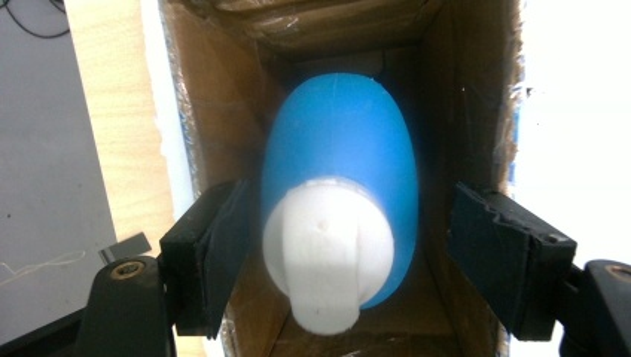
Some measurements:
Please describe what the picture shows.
The picture shows a blue bottle with a white top inside an open brown box, with a black gripper finger on either side.
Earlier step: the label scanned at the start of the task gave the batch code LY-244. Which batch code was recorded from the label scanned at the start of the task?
The recorded batch code was LY-244.
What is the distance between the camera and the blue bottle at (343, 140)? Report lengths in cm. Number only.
7.7
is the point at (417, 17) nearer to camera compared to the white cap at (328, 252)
No.
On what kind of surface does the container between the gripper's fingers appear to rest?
It appears to rest on a light wood-toned surface.
